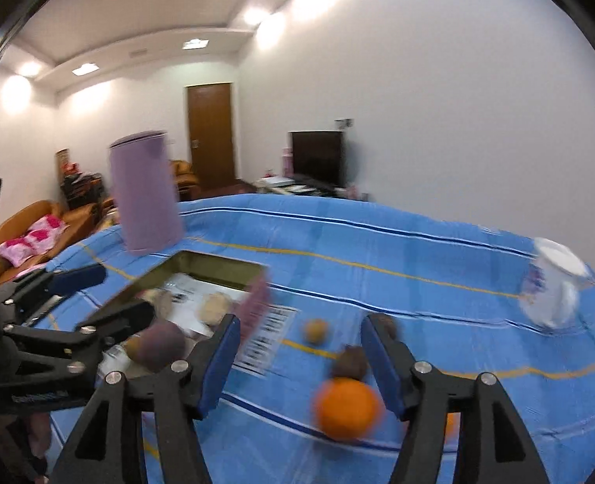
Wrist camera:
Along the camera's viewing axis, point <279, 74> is 237 centimeters out.
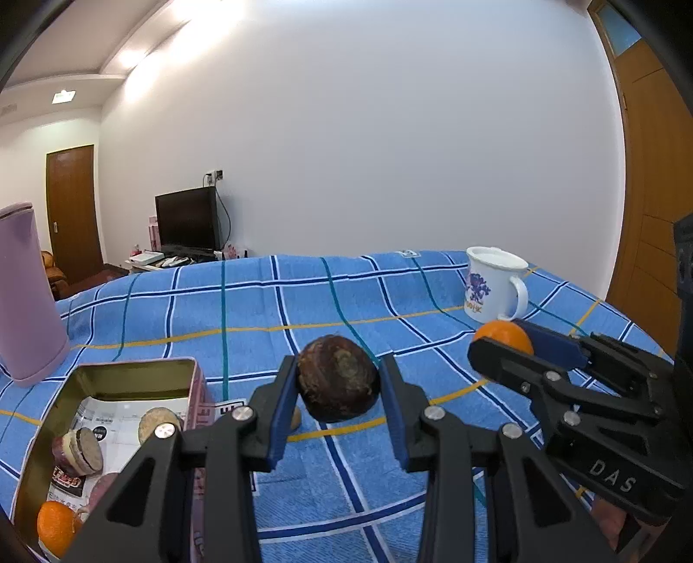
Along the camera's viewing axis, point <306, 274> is 38 centimeters out.
